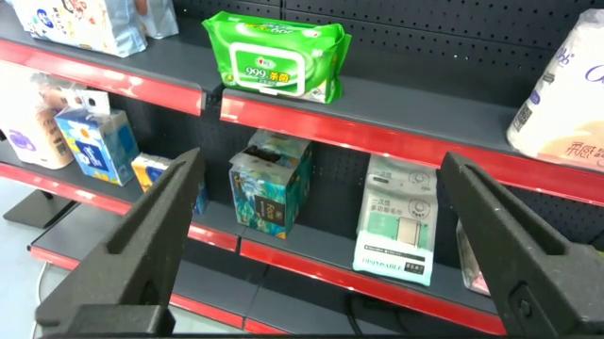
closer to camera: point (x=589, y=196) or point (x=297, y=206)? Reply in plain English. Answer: Between point (x=589, y=196) and point (x=297, y=206), the one more in the foreground is point (x=589, y=196).
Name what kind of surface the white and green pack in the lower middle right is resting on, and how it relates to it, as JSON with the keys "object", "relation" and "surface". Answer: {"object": "white and green pack", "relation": "on", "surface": "shelf"}
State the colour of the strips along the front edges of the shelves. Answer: Red
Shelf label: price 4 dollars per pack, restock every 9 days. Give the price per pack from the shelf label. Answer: 4 dollars
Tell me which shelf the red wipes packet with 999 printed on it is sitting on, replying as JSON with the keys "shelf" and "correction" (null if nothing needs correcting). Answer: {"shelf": "the upper shelf in view", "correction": "the packet with 999 on it is green, not red"}
